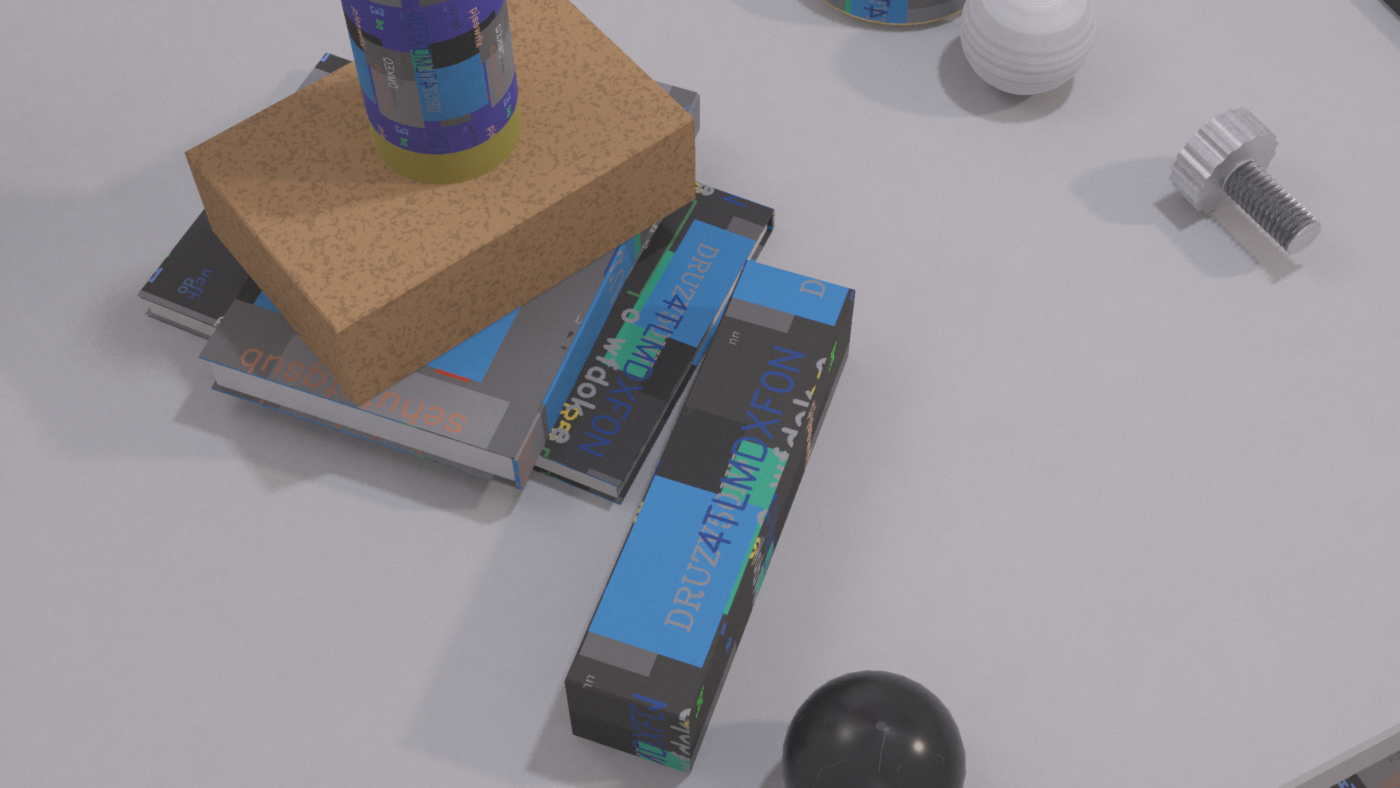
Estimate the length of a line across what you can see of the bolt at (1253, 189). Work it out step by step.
Actual size ≈ 5.7 cm
Edge pixels: (1197, 133), (1308, 244)
Size in the image = √((1308 − 1197)² + (244 − 133)²) = 157 px
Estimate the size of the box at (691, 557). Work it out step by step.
Actual size ≈ 17.1 cm
Edge pixels: (619, 749), (798, 274)
Size in the image = √((798 − 619)² + (749 − 274)²) = 508 px
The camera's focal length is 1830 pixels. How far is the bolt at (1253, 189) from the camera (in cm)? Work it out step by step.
Depth = focal length × actual size / size in the image = 1830 × 5.7 / 157 = 66.4 cm
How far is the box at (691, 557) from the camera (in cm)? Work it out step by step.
Depth = focal length × actual size / size in the image = 1830 × 17.1 / 508 = 61.6 cm
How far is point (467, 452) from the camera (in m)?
0.607
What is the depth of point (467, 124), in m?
0.581
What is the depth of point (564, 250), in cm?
62.1
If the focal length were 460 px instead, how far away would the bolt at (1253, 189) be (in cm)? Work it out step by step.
Depth = focal length × actual size / size in the image = 460 × 5.7 / 157 = 16.7 cm
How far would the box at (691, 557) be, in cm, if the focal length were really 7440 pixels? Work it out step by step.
Depth = focal length × actual size / size in the image = 7440 × 17.1 / 508 = 250.4 cm
